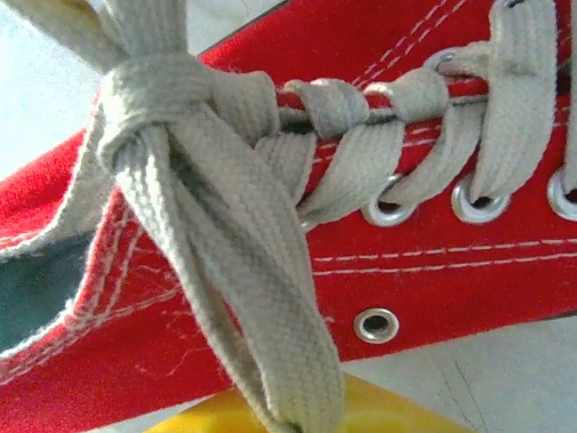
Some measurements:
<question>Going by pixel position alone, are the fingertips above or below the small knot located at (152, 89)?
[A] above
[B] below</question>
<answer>[B]</answer>
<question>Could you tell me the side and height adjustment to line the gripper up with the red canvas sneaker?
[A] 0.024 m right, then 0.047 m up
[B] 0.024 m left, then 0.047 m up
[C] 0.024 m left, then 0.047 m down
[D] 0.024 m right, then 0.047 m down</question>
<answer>[A]</answer>
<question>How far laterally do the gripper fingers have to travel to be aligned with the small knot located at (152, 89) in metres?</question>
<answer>0.018 m left</answer>
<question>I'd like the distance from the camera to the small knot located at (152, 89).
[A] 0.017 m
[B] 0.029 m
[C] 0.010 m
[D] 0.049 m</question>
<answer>[D]</answer>
